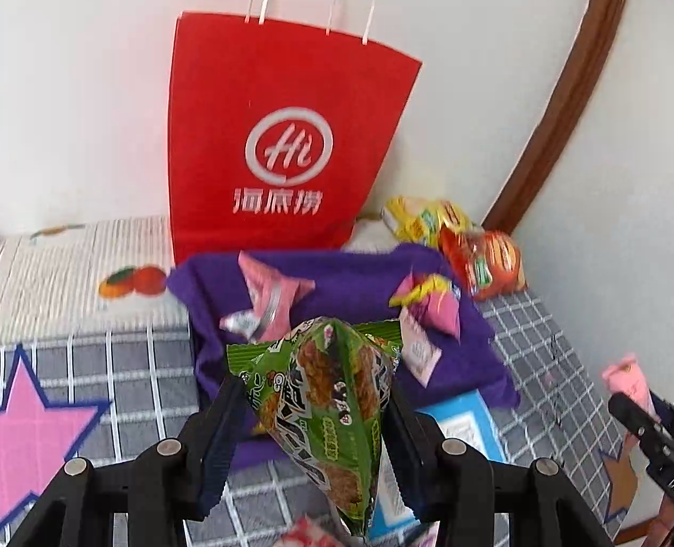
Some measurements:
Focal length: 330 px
estimated 3D distance, pixel (315, 62) to pixel (473, 248)	0.339m
3D dist pixel (69, 354) to pixel (251, 434)	0.193m
distance from pixel (435, 83) to pixel (374, 303)	0.350m
estimated depth of pixel (204, 189)	0.296m
depth at pixel (251, 434)	0.229m
pixel (473, 248) or pixel (69, 354) farther away	pixel (473, 248)
pixel (435, 83) range from camera	0.429m
more distant of pixel (374, 303) / pixel (315, 62)	pixel (374, 303)
